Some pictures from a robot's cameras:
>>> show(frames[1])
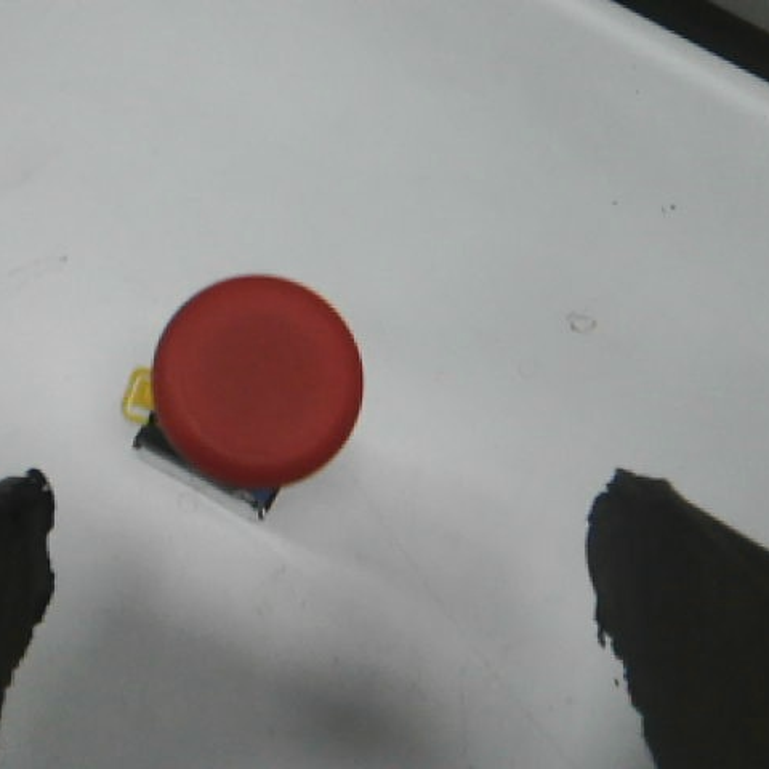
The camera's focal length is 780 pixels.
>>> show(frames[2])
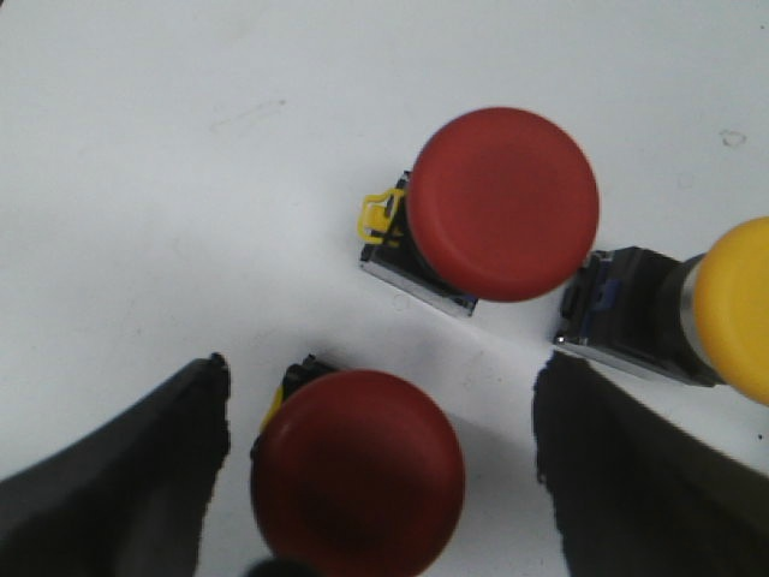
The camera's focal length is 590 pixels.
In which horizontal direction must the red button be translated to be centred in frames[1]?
Right

